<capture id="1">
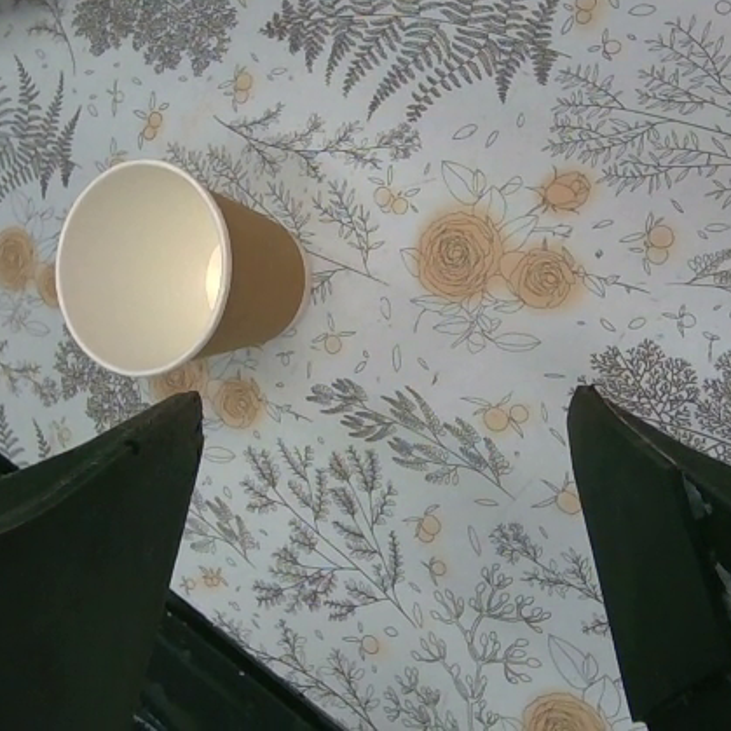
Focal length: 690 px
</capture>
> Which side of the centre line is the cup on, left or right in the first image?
Left.
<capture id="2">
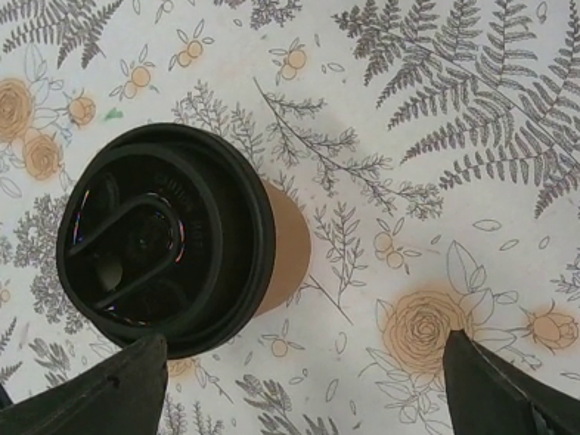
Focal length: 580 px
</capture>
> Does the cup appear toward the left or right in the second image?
Left.
